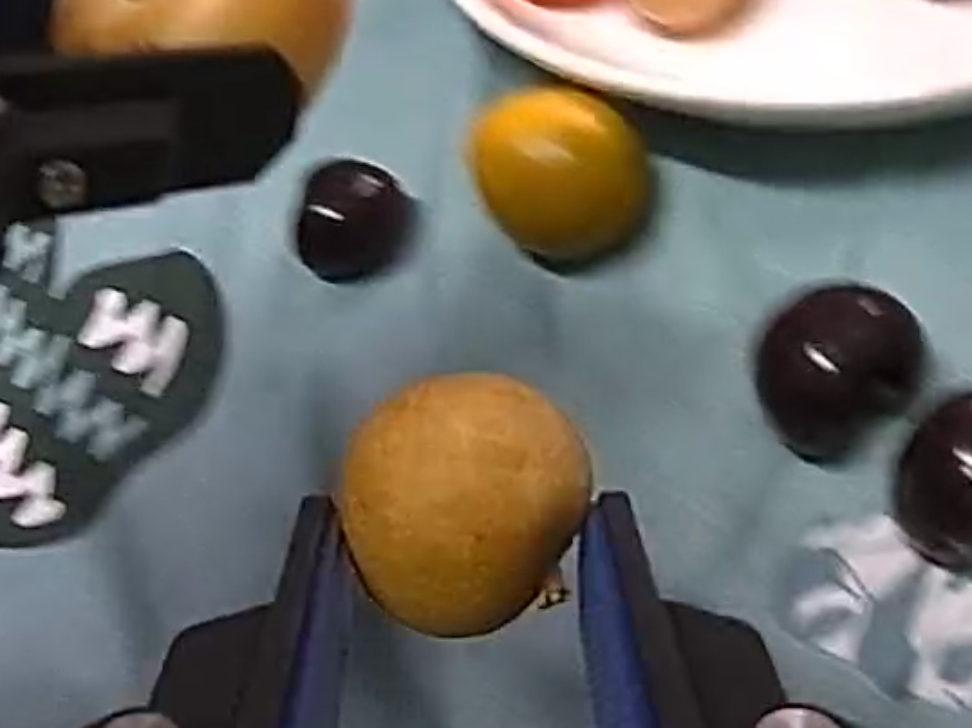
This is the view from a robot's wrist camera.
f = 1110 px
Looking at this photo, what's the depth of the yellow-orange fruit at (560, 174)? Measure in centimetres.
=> 24.7 centimetres
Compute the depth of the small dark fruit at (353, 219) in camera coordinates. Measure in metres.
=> 0.275 metres
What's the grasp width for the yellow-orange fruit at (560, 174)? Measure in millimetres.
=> 38 millimetres
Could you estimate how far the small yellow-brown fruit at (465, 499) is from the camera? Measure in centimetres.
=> 10.9 centimetres
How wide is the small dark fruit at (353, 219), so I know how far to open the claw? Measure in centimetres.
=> 3.0 centimetres
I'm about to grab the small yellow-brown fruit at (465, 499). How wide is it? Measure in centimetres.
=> 2.6 centimetres
